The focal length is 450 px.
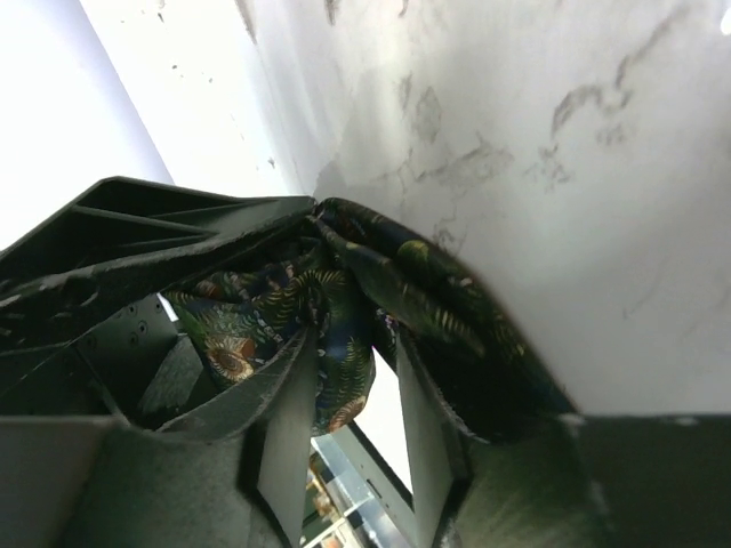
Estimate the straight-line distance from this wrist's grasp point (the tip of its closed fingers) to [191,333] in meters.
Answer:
0.057

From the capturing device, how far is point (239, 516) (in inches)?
2.51

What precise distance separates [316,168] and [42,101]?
653 mm

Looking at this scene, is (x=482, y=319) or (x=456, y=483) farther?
(x=482, y=319)

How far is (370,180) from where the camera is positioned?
0.120 meters

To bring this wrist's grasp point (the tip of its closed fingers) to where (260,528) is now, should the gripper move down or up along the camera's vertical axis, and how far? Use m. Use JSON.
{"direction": "down", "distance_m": 0.023}

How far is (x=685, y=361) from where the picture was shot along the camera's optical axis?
2.51 inches

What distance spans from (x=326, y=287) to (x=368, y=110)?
0.186 feet

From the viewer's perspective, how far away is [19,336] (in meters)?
0.112

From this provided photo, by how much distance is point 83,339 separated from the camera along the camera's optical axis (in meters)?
0.153

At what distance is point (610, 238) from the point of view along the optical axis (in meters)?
0.064

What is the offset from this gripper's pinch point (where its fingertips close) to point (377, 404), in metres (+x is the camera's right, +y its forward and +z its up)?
(0.010, 0.106, -0.053)

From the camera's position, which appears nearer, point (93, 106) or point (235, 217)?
point (235, 217)

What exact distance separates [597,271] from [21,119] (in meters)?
0.762

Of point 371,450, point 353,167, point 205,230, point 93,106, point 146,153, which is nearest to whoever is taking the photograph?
point 353,167

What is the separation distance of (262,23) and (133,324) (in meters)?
0.123

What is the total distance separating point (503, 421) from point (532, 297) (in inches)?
1.01

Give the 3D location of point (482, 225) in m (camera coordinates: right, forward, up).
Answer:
(0.024, 0.089, 0.010)

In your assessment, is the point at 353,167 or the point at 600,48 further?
the point at 353,167

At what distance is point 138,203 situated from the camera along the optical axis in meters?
0.168

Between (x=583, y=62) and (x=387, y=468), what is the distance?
0.338 meters

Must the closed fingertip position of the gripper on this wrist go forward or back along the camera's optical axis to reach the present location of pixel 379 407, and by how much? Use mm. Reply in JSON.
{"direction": "forward", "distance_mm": 103}

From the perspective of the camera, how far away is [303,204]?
0.156 meters

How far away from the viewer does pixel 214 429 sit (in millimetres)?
71

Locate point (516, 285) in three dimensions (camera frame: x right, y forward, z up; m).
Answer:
(0.031, 0.089, -0.002)

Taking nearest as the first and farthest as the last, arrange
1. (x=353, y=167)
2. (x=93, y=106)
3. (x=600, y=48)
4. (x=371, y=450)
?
(x=600, y=48) < (x=353, y=167) < (x=371, y=450) < (x=93, y=106)

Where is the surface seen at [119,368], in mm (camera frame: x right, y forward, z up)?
(-93, 168, -35)
